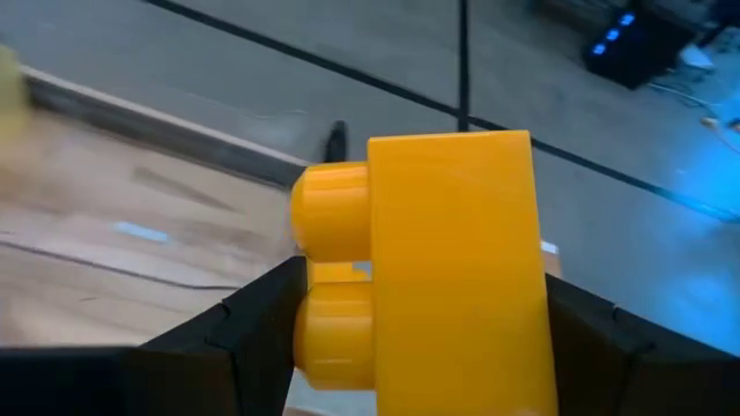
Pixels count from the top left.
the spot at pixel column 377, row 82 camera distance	1.95m
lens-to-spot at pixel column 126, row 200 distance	0.34m
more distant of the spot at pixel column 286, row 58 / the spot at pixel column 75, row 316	the spot at pixel column 286, row 58
